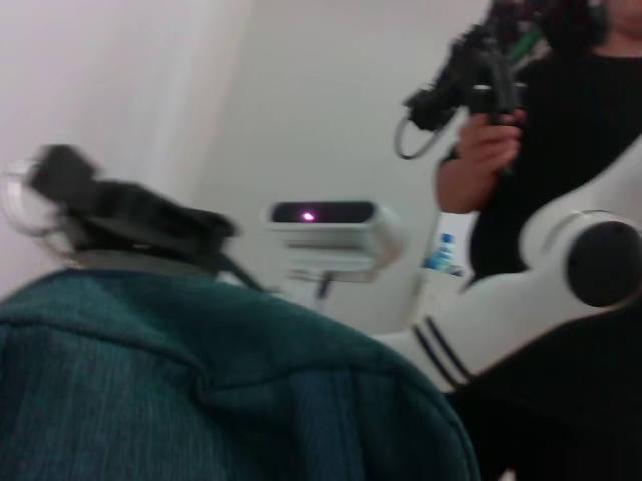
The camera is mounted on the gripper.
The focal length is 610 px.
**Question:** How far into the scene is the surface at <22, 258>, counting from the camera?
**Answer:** around 0.82 metres

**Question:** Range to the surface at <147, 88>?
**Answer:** around 1.03 metres

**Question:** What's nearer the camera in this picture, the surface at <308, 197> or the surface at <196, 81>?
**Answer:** the surface at <196, 81>

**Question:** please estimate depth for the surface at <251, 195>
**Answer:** around 1.56 metres

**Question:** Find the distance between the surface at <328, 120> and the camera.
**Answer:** around 1.60 metres

